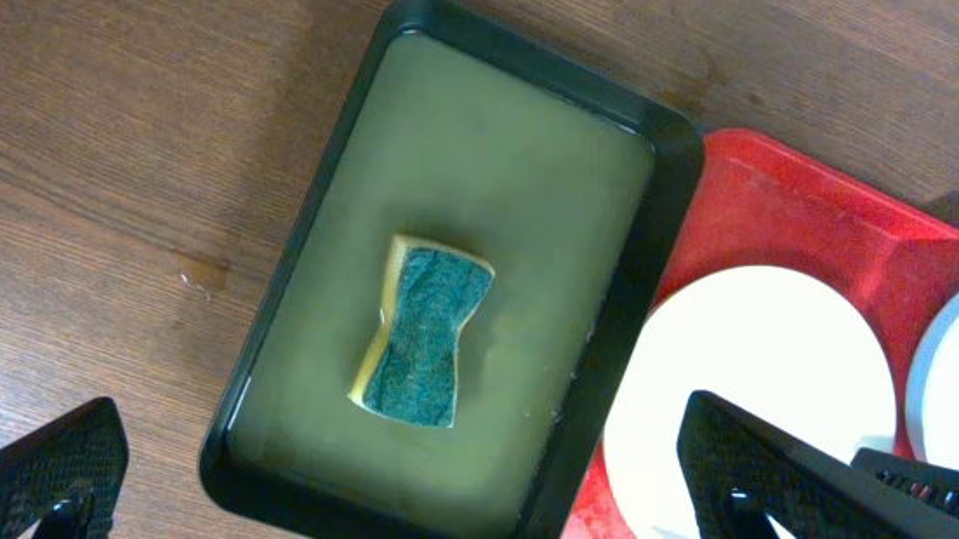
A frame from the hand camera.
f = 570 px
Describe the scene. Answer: A dark tray of cloudy, greenish liquid sits on a wooden surface, with a yellow and green sponge in the middle of it. To the right is a red tray holding round white items that look like plates. Dark gripper fingers show at the lower left and lower right edges.
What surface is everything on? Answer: A brown wood-grain surface
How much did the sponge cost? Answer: The photo can't show what the sponge cost, so I can't tell.
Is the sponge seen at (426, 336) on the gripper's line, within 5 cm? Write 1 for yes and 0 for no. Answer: 0
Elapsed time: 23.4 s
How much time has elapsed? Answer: The elapsed time is 23.4 s.
